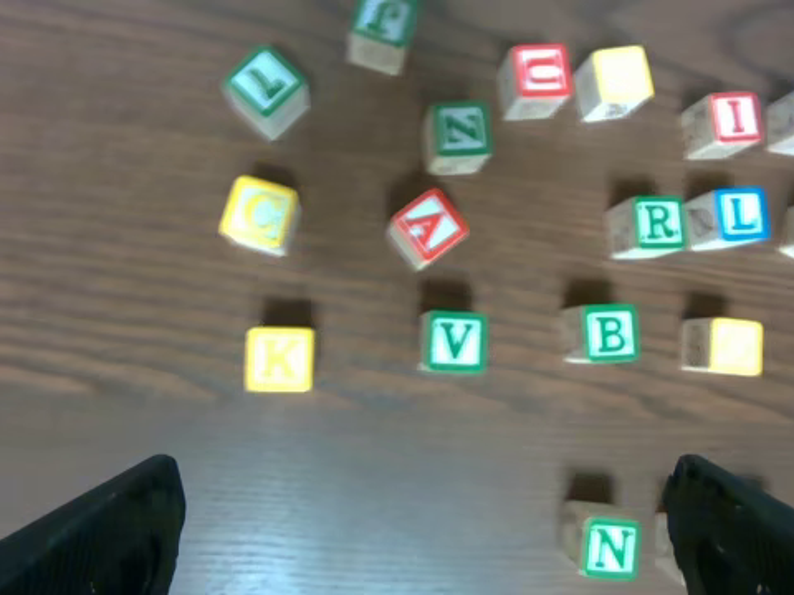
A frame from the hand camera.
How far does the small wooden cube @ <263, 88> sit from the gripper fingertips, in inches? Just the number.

9.2

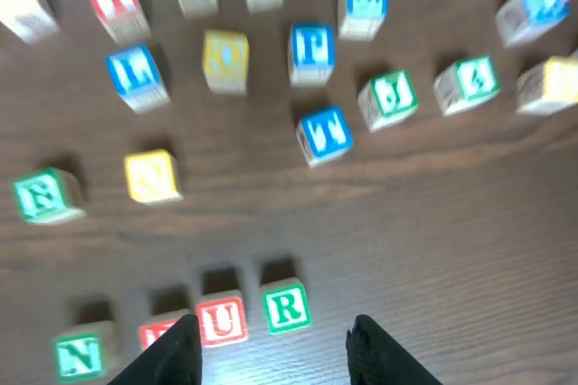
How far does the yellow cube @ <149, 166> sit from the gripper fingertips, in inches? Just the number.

7.5

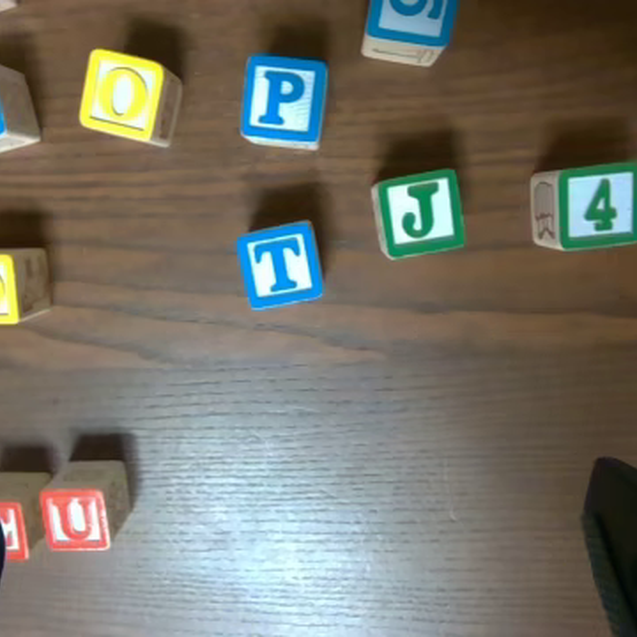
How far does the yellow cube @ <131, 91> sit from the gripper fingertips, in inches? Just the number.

7.2

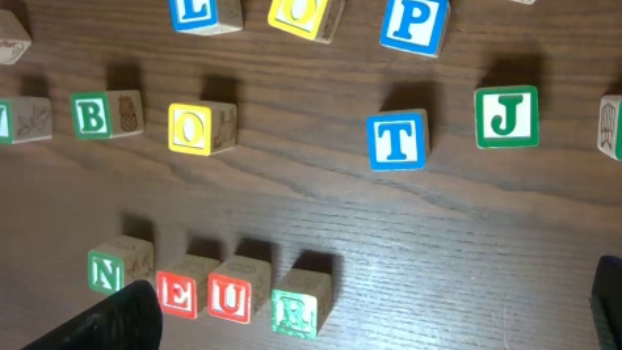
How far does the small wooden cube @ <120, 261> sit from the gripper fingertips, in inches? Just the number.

10.2

